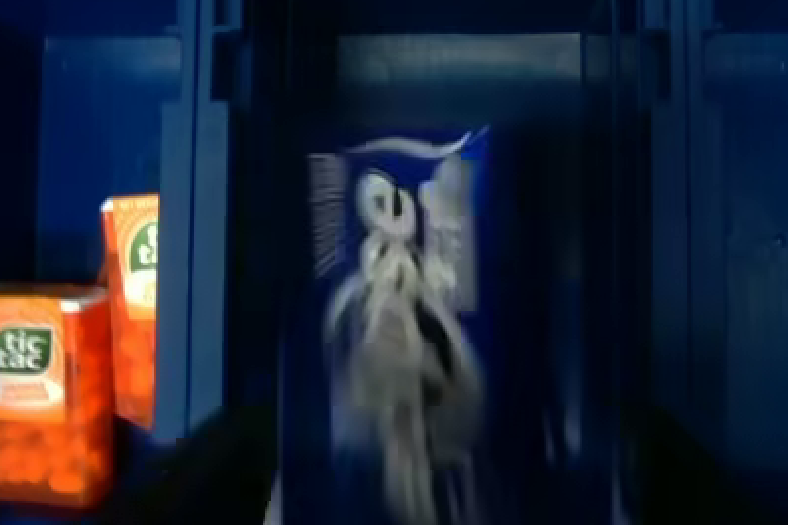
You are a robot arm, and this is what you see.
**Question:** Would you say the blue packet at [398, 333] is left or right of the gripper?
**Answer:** Left.

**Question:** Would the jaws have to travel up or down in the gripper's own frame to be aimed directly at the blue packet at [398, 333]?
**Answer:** Down.

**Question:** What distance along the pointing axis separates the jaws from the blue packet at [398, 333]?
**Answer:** Around 1.8 in.

